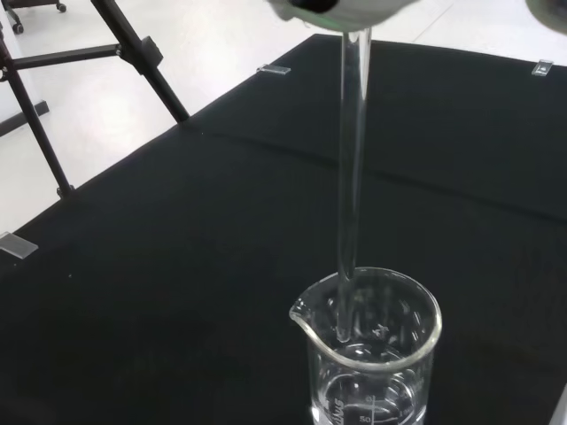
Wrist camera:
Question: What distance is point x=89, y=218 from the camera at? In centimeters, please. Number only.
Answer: 50.8

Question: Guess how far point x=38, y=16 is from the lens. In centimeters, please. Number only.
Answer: 333.1

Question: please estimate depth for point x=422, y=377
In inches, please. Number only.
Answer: 10.4

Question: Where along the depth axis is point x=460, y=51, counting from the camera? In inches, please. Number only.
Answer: 30.0

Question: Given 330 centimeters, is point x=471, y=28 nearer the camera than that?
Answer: yes

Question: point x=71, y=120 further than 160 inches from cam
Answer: no

